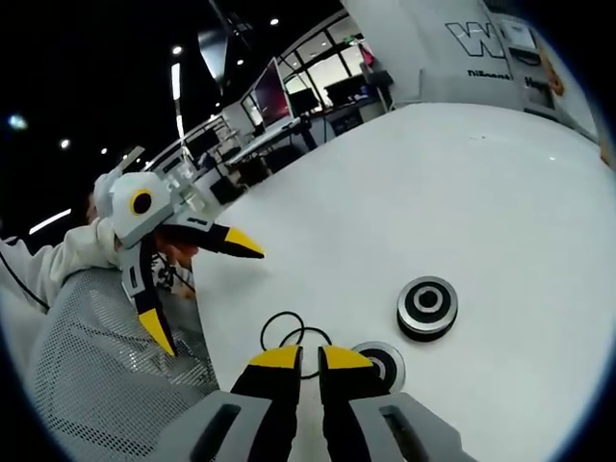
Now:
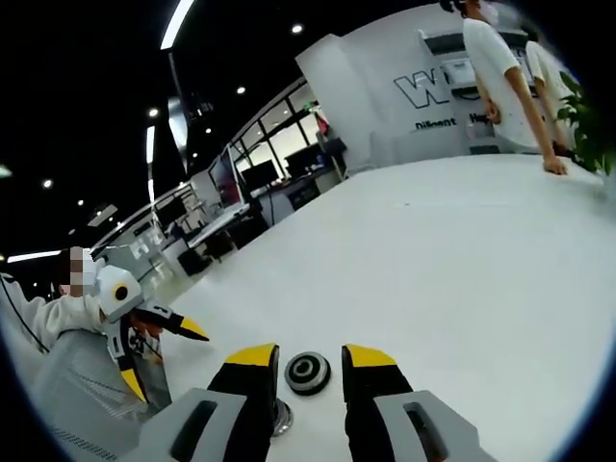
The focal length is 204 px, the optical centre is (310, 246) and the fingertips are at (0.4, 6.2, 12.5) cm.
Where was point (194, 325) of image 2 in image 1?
[244, 238]
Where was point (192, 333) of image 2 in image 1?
[241, 248]
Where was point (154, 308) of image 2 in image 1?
[188, 221]
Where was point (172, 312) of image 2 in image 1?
[213, 223]
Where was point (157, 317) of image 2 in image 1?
[192, 231]
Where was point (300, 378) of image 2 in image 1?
[421, 313]
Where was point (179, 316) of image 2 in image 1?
[223, 227]
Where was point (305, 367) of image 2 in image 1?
[430, 297]
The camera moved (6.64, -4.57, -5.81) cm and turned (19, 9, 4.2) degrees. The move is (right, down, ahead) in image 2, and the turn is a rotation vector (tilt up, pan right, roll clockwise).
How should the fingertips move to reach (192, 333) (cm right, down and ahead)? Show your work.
Same point in image 1: (241, 248)
Lens distortion: too large to triangulate
Estimated depth ≈ 24.0 cm
Right of the camera ≈ -17.0 cm
Down from the camera ≈ 12.6 cm
From the fingertips = (right, down, depth) − fingertips = (-17.0, 12.6, 24.0) − (0.4, 6.2, 12.5) = (-17.4, 6.4, 11.5) cm
Between the fingers? no
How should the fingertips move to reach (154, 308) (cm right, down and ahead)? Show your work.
Same point in image 1: (188, 221)
Lens distortion: too large to triangulate
Estimated depth ≈ 23.2 cm
Right of the camera ≈ -23.6 cm
Down from the camera ≈ 9.4 cm
From the fingertips = (right, down, depth) − fingertips = (-23.6, 9.4, 23.2) − (0.4, 6.2, 12.5) = (-24.0, 3.2, 10.7) cm
Between the fingers? no
